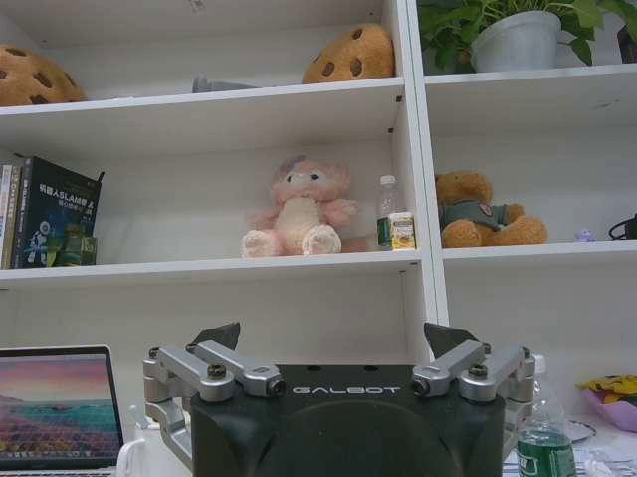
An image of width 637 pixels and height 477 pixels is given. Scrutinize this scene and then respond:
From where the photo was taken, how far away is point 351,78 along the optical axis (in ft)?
2.788

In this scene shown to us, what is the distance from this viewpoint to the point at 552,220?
93.2 centimetres

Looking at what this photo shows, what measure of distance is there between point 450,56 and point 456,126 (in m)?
0.159

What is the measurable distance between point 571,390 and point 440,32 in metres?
0.880

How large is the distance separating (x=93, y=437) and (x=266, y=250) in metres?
0.414

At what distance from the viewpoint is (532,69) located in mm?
773

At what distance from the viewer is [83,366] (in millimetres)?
586

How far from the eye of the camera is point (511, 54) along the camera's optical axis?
2.574ft

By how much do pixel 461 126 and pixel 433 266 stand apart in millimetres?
426

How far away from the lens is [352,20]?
103.5 cm

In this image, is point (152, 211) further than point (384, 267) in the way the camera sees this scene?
Yes

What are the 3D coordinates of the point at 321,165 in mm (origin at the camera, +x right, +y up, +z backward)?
(18, 176, -902)

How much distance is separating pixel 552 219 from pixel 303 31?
0.809 meters

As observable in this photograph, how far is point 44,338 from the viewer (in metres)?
0.954

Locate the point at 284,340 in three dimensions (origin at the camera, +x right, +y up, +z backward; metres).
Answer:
(-0.071, -0.233, -0.917)

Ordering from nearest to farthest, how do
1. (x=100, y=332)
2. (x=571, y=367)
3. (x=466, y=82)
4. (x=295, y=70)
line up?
(x=466, y=82) → (x=571, y=367) → (x=100, y=332) → (x=295, y=70)

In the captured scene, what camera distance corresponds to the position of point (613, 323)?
0.879 m

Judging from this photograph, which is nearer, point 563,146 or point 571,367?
point 571,367

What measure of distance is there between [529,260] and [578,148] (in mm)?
410

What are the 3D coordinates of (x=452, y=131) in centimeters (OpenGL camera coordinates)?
(34.1, 27.2, -96.0)

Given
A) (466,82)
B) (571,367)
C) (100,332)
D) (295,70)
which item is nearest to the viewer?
(466,82)

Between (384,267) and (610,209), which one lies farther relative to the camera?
(610,209)

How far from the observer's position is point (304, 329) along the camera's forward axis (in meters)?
0.918
